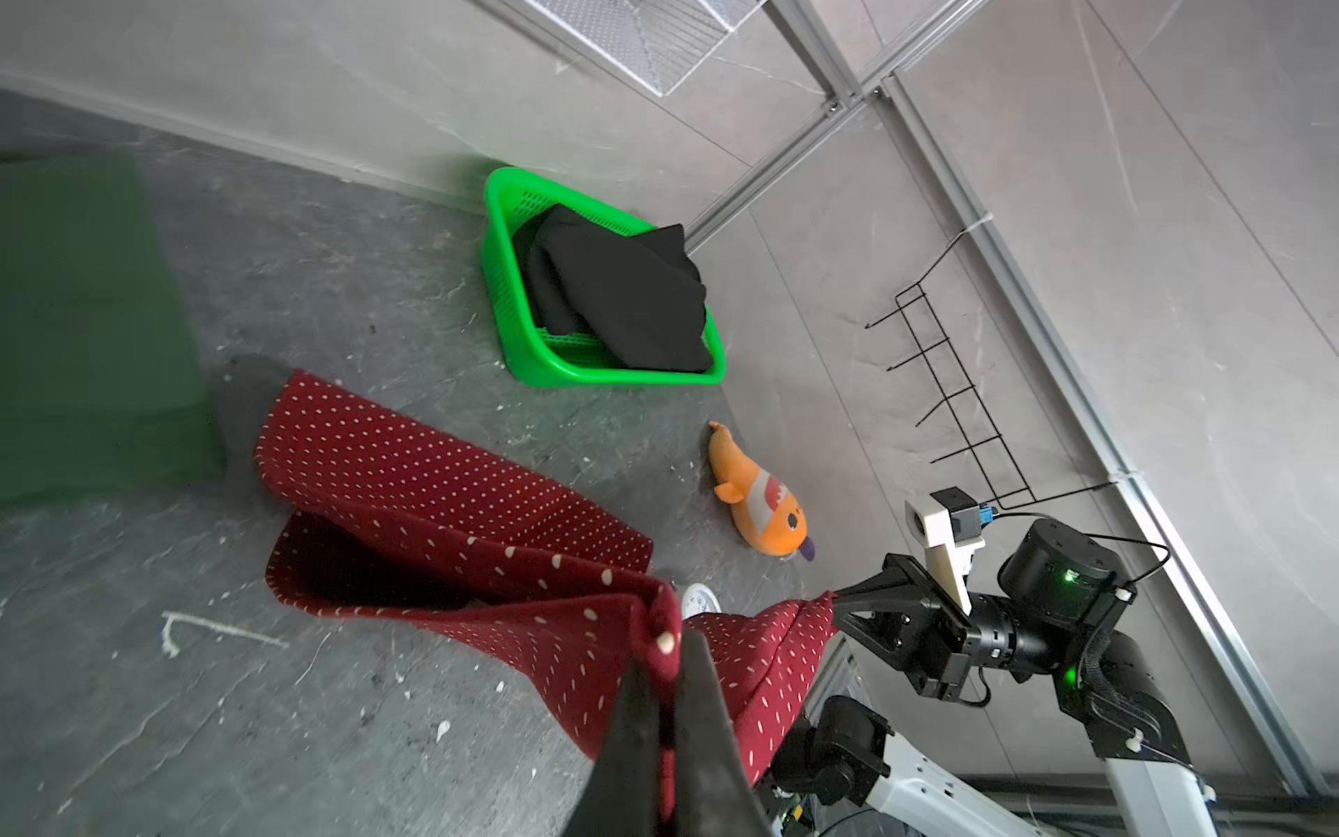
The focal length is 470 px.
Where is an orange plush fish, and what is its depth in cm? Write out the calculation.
Position in the image: (769, 515)
Edges: (732, 510), (778, 479)
Apparent size = sqrt((778 - 732)**2 + (510 - 479)**2) = 55 px
Real size ~ 8.3 cm
Distance from the camera = focal length * real size / apparent size = 470 * 8.3 / 55 = 70.9 cm
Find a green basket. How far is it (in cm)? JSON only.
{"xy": [546, 358], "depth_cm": 48.0}
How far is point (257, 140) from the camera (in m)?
0.449
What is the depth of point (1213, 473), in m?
0.576
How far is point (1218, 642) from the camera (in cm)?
57.3
